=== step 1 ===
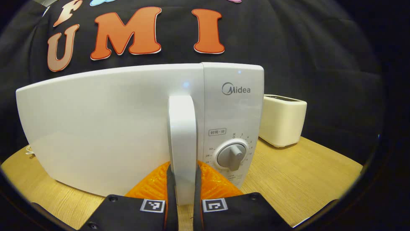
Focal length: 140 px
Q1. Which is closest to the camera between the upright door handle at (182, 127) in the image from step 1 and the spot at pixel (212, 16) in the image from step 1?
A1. upright door handle at (182, 127) in the image from step 1

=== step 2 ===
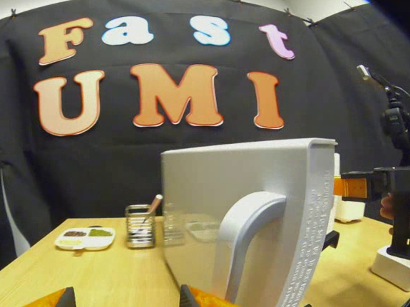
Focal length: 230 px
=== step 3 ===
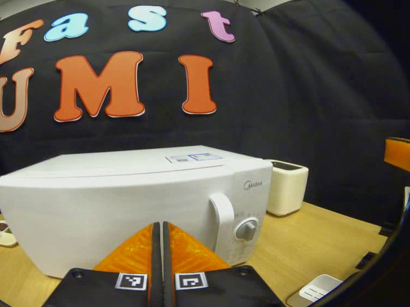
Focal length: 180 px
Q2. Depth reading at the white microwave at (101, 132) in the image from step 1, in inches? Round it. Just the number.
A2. 4

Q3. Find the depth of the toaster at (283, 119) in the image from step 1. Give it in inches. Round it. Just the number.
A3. 13

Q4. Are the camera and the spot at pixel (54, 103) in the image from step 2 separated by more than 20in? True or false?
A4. true

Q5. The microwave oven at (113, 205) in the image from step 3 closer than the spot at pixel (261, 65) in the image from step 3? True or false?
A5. true

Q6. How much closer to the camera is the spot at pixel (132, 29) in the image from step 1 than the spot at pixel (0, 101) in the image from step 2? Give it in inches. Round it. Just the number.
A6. 10

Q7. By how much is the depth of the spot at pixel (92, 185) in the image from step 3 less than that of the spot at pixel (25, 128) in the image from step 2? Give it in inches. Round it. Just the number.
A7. 25

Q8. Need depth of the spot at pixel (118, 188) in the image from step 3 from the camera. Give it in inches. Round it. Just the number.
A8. 5

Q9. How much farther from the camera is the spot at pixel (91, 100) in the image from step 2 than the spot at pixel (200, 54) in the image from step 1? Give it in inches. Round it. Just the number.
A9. 11

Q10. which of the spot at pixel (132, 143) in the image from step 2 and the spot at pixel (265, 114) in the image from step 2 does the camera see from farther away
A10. spot at pixel (265, 114) in the image from step 2

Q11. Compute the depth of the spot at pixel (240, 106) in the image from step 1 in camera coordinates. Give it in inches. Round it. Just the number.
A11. 5

